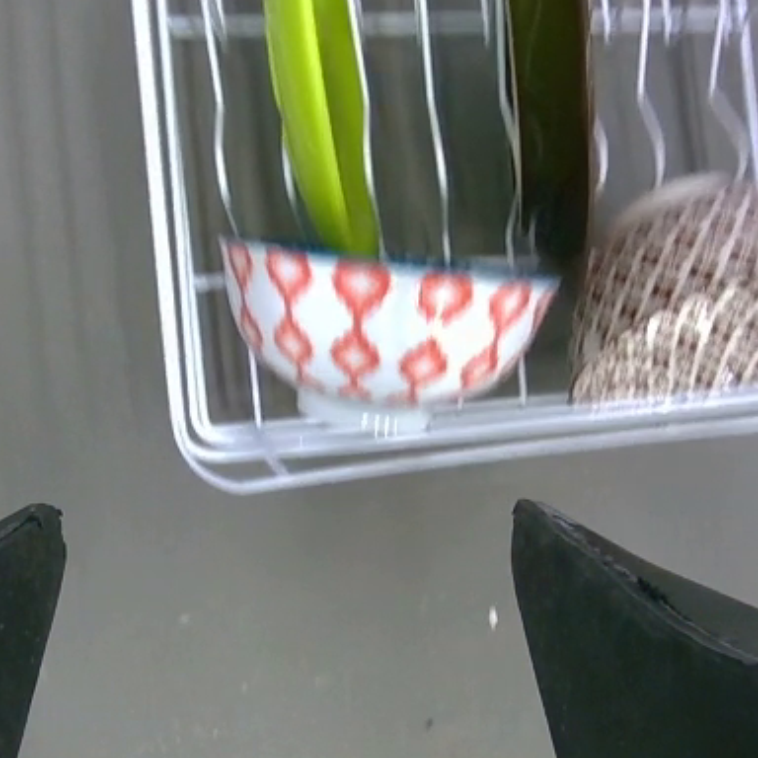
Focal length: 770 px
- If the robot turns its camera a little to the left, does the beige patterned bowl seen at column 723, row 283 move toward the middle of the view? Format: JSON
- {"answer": "no"}
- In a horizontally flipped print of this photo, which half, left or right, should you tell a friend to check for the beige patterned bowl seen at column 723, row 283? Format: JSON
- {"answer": "left"}
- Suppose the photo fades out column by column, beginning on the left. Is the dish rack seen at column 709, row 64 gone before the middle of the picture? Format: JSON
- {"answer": "no"}
